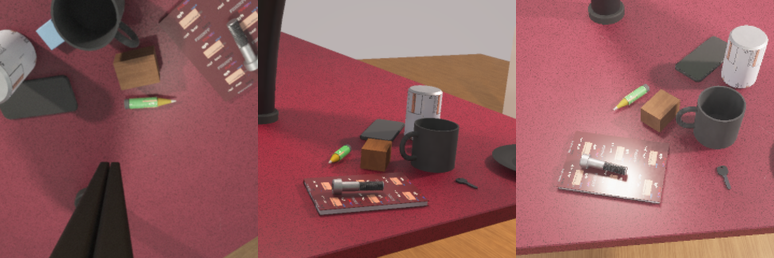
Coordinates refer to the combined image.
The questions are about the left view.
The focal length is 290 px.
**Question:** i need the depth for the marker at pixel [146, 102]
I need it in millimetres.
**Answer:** The camera is 498 millimetres from the marker at pixel [146, 102].

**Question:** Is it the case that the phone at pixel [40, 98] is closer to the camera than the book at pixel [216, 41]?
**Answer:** No.

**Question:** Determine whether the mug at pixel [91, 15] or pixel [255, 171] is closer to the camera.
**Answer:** The mug at pixel [91, 15], I think.

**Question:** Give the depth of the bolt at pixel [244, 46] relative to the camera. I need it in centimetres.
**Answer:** The camera is 41.6 centimetres from the bolt at pixel [244, 46].

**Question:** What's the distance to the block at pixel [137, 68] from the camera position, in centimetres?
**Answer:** That's 43.9 centimetres.

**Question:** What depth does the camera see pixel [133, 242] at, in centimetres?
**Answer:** That's 77.5 centimetres.

